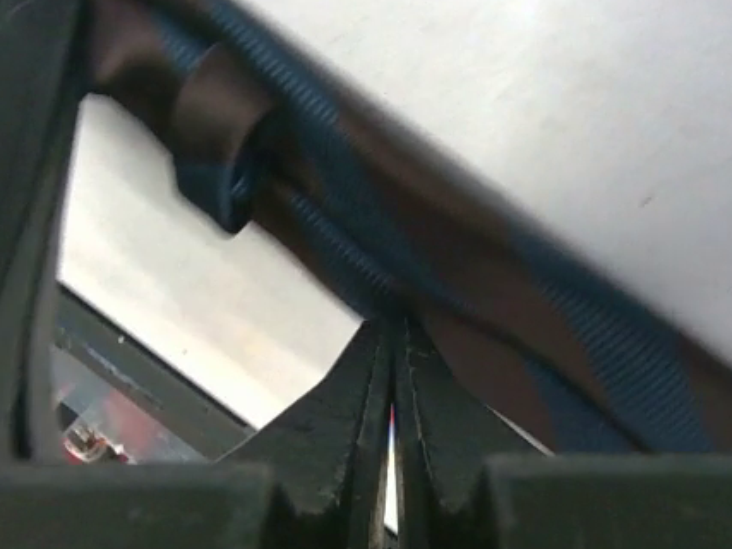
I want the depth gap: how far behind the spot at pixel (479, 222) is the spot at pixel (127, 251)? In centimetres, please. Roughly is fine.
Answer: 15 cm
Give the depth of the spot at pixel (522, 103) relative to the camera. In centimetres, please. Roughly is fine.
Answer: 10 cm
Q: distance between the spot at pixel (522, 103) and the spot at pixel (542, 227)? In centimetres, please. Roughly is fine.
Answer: 2 cm
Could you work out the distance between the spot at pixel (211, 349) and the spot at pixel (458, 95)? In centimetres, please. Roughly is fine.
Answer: 21 cm
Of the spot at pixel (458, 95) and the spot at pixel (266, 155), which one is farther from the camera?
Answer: the spot at pixel (266, 155)
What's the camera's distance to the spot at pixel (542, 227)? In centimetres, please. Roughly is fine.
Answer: 11 cm
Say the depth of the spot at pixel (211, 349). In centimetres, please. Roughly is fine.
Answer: 29 cm
